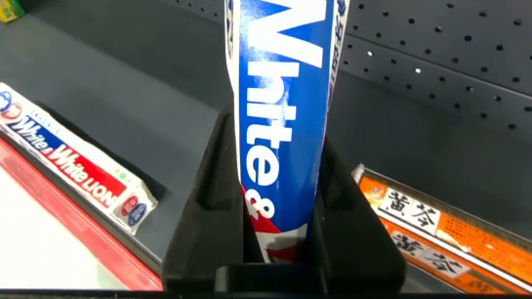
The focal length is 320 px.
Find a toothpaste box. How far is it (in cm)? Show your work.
Position in the image: (113, 190)
Edges: (52, 170), (77, 136)
Span in pixels = √((77 − 52)² + (170 − 136)²) = 42 px
True span ≈ 3.4 cm
Depth = focal length × true span ÷ span in pixels = 320 × 3.4 ÷ 42 = 25.9 cm
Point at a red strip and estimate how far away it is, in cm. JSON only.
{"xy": [138, 277], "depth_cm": 26.2}
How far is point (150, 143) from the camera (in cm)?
32.1
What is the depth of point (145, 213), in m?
0.271
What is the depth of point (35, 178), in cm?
31.8
